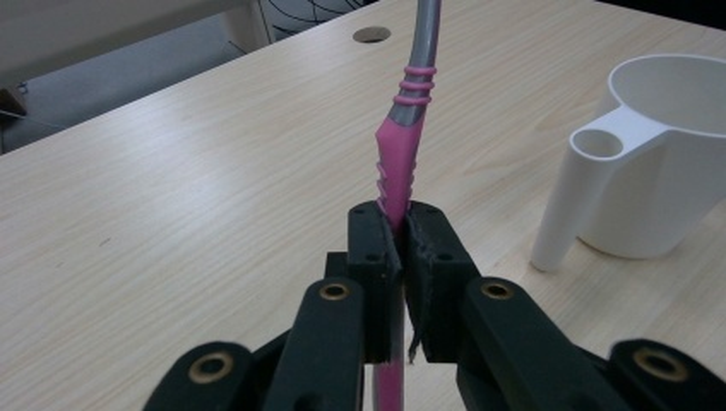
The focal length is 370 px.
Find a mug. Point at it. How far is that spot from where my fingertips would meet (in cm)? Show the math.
Where the fingertips would meet: at (394, 230), depth ≈ 11.4 cm
Mug: at (641, 180), depth ≈ 18.6 cm
Ahead = object depth - fingertip depth = 18.6 - 11.4 = 7.2 cm
Right of the fingertips ≈ 13.0 cm
Down from the fingertips ≈ -2.0 cm
Straight-line distance = √(ahead² + right² + down²) = √(7.2² + 13.0² + (-2.0)²) = 15.0 cm
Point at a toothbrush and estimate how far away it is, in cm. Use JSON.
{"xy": [399, 132], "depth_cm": 9.0}
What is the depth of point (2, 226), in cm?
30.3
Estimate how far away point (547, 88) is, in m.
0.363
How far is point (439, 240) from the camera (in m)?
0.084
